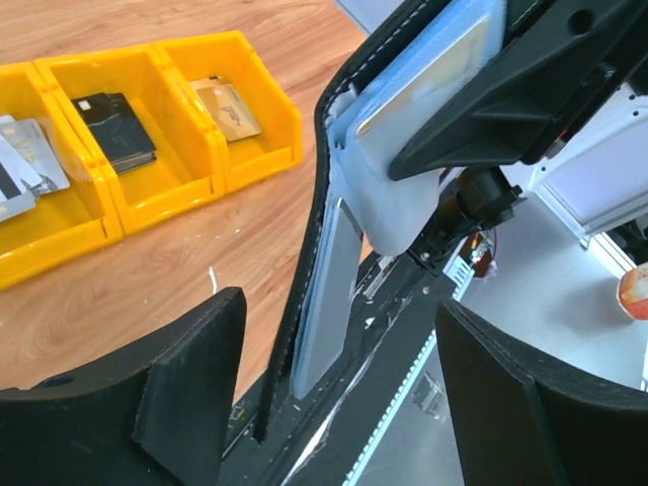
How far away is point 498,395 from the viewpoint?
87 mm

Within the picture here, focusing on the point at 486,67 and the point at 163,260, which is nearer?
the point at 486,67

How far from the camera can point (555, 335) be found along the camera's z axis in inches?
27.57

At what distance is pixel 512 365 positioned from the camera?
3.37 inches

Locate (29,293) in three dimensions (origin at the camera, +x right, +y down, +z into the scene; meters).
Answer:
(-0.272, 0.046, 0.410)

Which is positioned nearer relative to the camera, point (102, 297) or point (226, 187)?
point (102, 297)

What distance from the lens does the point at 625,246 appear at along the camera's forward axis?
229.3 cm

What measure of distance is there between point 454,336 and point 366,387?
418 mm

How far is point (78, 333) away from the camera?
0.414 meters

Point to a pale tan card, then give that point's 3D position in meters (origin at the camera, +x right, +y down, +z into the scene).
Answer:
(425, 76), at (0.030, -0.048, 0.126)

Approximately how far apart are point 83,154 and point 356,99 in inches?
14.48

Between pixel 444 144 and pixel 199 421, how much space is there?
12.4 centimetres

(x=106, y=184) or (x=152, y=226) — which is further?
(x=152, y=226)

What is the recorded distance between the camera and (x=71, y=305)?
421mm

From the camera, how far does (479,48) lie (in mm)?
138

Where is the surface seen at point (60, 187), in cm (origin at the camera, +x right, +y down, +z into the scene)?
(-26.1, -5.4, 43.9)

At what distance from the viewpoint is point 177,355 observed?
9.3 cm

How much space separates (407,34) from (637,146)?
0.807m
